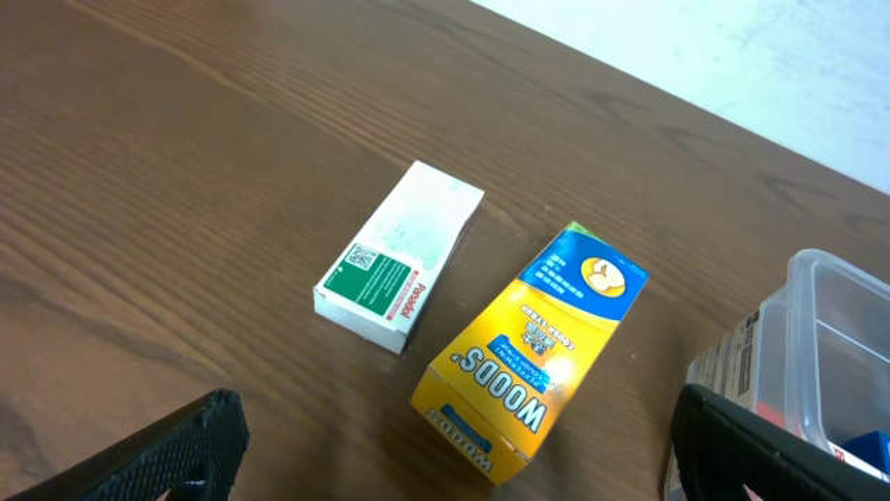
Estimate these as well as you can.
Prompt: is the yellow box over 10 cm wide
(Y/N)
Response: N

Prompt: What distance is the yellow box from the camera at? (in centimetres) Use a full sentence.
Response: The distance between the lens and the yellow box is 19.8 cm.

